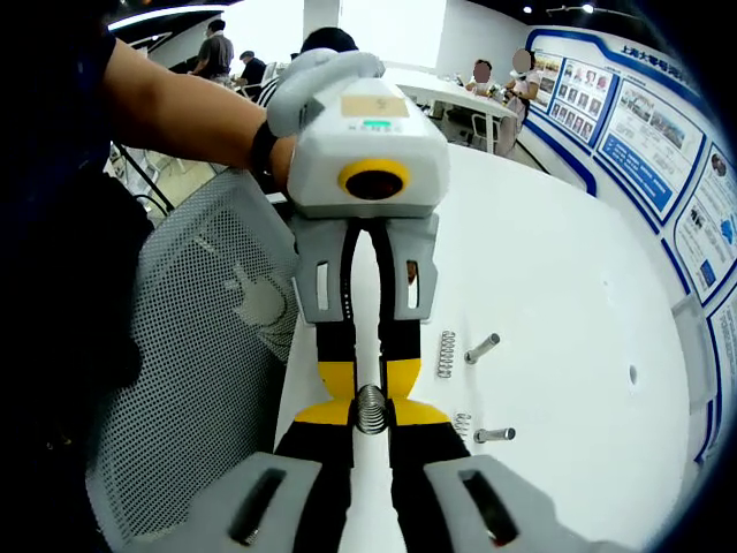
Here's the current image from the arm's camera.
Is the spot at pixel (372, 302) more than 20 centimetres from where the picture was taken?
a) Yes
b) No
a
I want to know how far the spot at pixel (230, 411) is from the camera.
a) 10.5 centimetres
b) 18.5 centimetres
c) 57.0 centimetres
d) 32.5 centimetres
b
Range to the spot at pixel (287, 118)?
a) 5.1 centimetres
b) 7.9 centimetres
b
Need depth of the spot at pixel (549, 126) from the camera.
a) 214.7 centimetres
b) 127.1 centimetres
a
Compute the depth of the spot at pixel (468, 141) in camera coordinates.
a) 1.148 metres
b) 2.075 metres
b
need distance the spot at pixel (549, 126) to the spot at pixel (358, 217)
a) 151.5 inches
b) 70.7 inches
a
